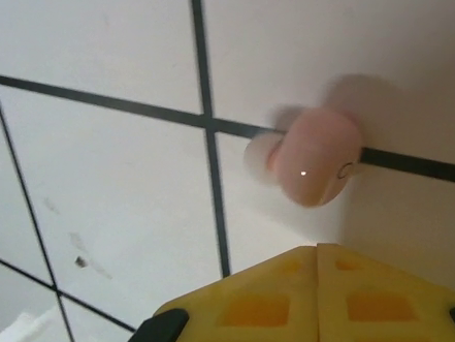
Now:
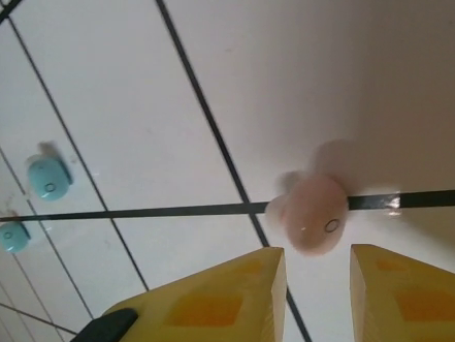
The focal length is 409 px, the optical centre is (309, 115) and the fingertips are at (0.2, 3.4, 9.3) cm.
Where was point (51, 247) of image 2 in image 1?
out of view
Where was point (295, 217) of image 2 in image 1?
[293, 156]
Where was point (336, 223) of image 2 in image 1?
[349, 169]
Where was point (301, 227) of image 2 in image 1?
[301, 171]
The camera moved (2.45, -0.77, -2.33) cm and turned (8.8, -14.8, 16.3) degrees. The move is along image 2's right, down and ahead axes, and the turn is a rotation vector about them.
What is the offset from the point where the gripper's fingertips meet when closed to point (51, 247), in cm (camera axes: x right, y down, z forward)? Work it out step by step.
Match in image 1: out of view, so can't triangulate
Estimated depth ≈ 26.1 cm
Right of the camera ≈ -16.7 cm
Down from the camera ≈ 8.5 cm
From the fingertips = (right, down, depth) − fingertips = (-16.7, 8.5, 26.1) − (0.2, 3.4, 9.3) = (-16.9, 5.1, 16.8) cm
If I closed now, would that point be between the fingertips? no
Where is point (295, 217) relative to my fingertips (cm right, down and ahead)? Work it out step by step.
Match in image 1: (293, 156)
Lens distortion: small
Without the rotation = (293, 156) rotated by (-8.8, 14.8, -16.3) degrees = (422, 210)
Parallax in x = 422 − 295 = 127 px
Pixels from centre = 422 − 309 = 113 px
Depth = (focal length × move right − pixels from centre × move ahead) ÷ parallax = (409 × 2.45 − 113 × (-2.33)) ÷ 127 = (1002.05 − (-263.29)) ÷ 127 = 1265.34 ÷ 127 = 10.0 cm
Right of the camera = (x − centre x) × depth ÷ focal length = (295 − 309) × 10.0 ÷ 409 = -0.3 cm
Down from the camera = (y − centre y) × depth ÷ focal length = (217 − 115) × 10.0 ÷ 409 = 2.5 cm
From the fingertips = (right, down, depth) − fingertips = (-0.3, 2.5, 10.0) − (0.2, 3.4, 9.3) = (-0.5, -0.9, 0.7) cm
If I closed now, would that point be between the fingertips? maybe
